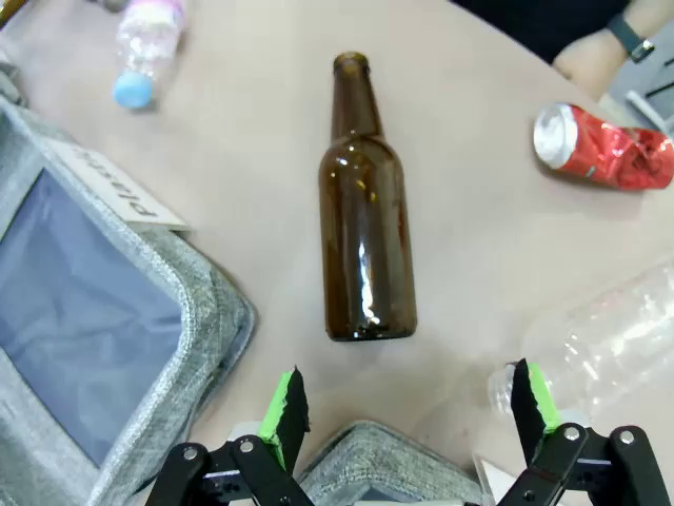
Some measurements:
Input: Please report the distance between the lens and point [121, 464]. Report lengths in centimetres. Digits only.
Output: 14.9
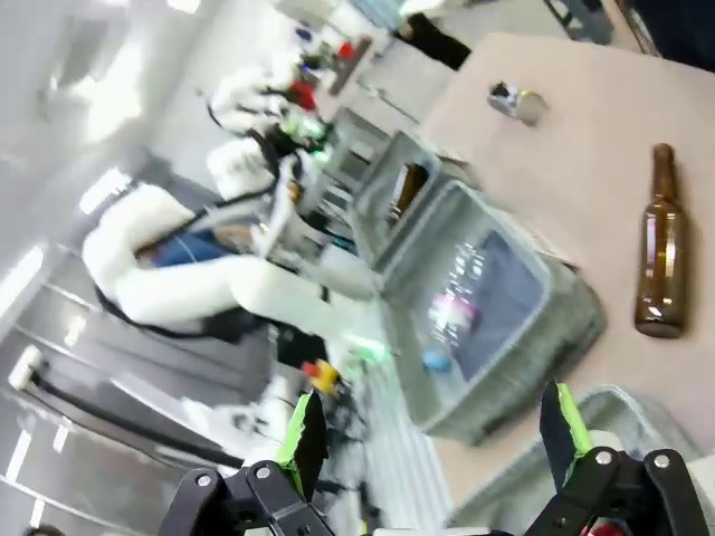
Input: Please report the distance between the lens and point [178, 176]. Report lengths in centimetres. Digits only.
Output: 516.9
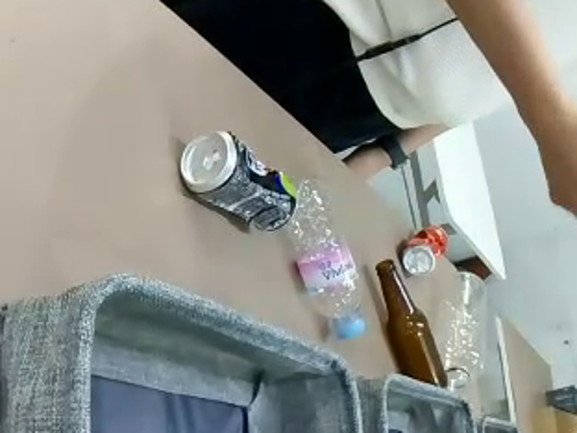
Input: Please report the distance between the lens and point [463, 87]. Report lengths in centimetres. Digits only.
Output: 80.3
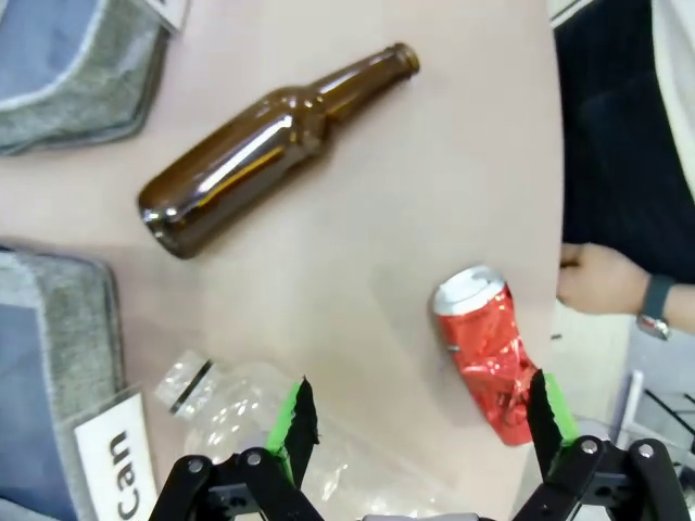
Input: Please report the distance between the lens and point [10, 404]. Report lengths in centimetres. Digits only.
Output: 15.5
